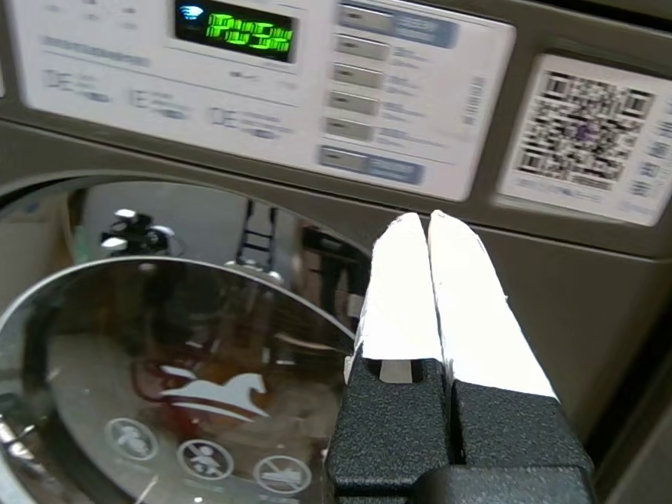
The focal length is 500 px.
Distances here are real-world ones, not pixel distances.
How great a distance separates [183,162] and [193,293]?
11.1 cm

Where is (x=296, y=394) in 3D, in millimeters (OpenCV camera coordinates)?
(-32, 120, 428)

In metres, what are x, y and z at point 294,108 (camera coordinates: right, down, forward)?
(-0.024, -0.085, 0.299)

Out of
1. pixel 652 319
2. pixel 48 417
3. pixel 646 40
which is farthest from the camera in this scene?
pixel 48 417

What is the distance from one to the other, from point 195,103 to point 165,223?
0.316ft

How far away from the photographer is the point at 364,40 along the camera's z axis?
0.27 m

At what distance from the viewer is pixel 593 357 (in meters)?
0.36

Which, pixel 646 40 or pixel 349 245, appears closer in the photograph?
pixel 646 40

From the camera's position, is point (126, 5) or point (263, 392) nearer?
point (126, 5)

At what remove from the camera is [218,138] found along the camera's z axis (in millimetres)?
319

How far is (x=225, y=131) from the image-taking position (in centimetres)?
31.5

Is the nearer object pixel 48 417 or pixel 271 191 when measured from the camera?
pixel 271 191

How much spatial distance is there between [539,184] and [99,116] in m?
0.28

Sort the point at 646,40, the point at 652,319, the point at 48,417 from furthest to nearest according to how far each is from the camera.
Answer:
the point at 48,417 > the point at 652,319 > the point at 646,40

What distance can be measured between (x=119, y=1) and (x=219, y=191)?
0.12 meters

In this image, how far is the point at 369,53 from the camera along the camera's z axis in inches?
10.81

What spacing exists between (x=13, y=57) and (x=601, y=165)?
36.5 centimetres

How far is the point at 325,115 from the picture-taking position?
297 mm

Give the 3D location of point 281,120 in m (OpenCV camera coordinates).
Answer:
(-0.032, -0.079, 0.304)

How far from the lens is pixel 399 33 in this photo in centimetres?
26.7

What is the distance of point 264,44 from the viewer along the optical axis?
0.28m

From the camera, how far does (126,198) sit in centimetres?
36.1

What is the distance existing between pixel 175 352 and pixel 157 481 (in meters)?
0.17
